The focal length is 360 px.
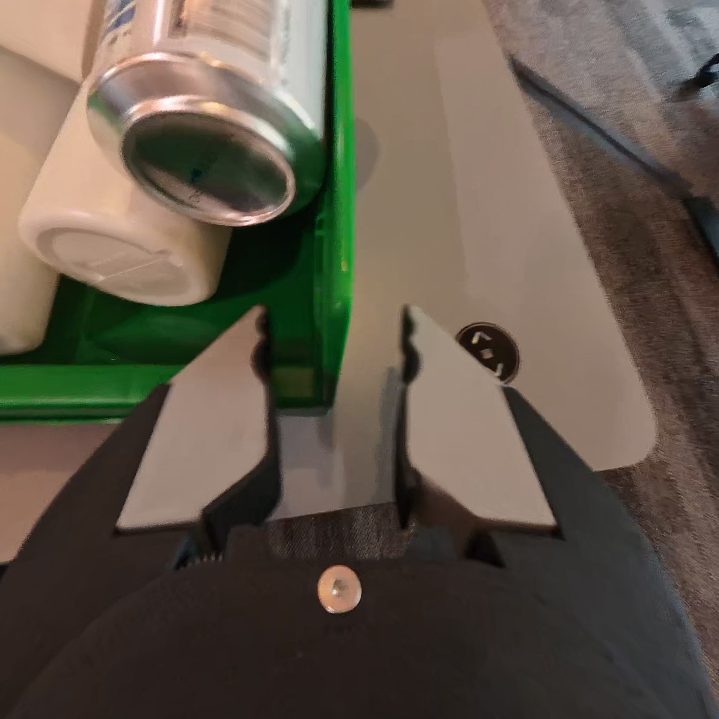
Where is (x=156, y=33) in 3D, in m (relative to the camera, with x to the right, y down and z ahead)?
(-0.044, -0.070, 0.071)

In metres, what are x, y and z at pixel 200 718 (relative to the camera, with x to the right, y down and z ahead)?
(-0.017, 0.039, 0.040)

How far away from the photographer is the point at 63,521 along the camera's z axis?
0.060 meters

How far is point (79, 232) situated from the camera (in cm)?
10.9

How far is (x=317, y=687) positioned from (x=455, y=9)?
0.390m

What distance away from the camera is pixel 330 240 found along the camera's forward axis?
102 millimetres

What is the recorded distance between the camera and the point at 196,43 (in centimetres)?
7.2

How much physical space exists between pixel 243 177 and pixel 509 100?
0.240 metres

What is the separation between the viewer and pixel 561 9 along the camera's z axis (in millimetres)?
1464

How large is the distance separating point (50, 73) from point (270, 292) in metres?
0.129

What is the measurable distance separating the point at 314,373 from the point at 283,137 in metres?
0.075

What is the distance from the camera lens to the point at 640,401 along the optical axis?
0.635 feet

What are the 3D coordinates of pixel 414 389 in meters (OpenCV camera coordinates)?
(0.013, 0.007, 0.092)

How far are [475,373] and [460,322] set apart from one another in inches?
4.02

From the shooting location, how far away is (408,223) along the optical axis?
0.692ft

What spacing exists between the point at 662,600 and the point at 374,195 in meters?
0.210

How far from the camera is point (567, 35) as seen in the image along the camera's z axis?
141.9 centimetres

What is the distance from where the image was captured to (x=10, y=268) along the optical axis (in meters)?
0.126
